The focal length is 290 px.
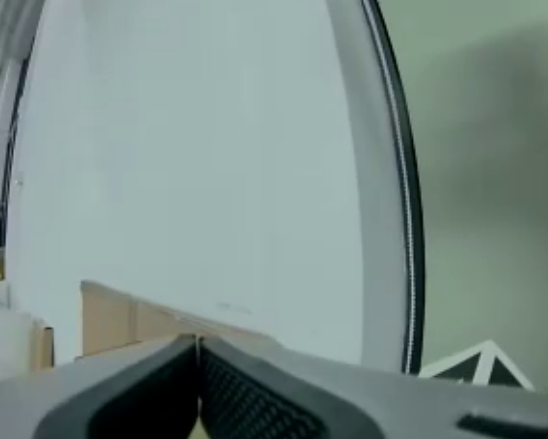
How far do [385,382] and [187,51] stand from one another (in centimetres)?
56.0

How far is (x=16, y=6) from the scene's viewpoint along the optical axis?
3.073m

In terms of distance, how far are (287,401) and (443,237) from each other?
1.509 ft

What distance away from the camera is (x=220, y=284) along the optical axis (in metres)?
0.384

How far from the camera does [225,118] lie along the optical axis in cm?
39.7

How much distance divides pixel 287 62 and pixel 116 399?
36.8 centimetres

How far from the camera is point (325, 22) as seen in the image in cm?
30.4

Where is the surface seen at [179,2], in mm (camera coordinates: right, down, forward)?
(-177, -461, 497)

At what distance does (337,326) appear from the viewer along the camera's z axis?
0.940ft

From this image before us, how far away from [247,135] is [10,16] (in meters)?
6.553

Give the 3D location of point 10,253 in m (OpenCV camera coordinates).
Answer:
(-1.752, 0.268, 1.449)

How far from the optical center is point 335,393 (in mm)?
75

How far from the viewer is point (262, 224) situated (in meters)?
0.350

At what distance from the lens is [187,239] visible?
431 millimetres

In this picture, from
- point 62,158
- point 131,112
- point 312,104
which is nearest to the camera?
point 312,104

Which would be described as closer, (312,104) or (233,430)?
(233,430)

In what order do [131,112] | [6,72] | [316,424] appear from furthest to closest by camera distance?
1. [6,72]
2. [131,112]
3. [316,424]

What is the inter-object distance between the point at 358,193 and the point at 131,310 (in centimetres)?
46.0

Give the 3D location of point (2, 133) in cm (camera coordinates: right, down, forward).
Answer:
(-523.3, -167.2, 395.0)

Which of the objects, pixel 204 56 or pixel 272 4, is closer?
pixel 272 4

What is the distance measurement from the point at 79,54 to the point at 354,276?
1228mm

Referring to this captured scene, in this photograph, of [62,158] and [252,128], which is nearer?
[252,128]

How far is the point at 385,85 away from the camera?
0.492 m
